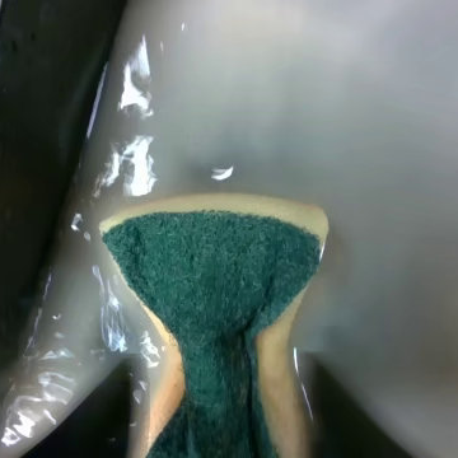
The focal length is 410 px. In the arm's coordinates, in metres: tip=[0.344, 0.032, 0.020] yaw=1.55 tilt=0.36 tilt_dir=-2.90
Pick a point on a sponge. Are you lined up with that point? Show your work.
Sponge: at (216, 252)
Going straight down, the gripper lands at: (217, 376)
Error right in the picture: about 0.000 m
Error up in the picture: about 0.030 m
Picture right, in the arm's axes = (cos(yaw), sin(yaw)) = (cos(1.55), sin(1.55)) = (0.021, 1.000)
Picture up, in the arm's axes = (-sin(yaw), cos(yaw)) = (-1.000, 0.021)
Move = error right * picture right + error up * picture up = 0.000 * (0.021, 1.000) + 0.030 * (-1.000, 0.021) = (-0.030, 0.001) m
Target = tip + move = (0.344, 0.032) + (-0.030, 0.001) = (0.314, 0.033) m
Distance to move = sqrt((-0.030)^2 + 0.001^2) = 0.030 m
Lined up (within 0.02 m)? 0.030 >= 0.02, so no
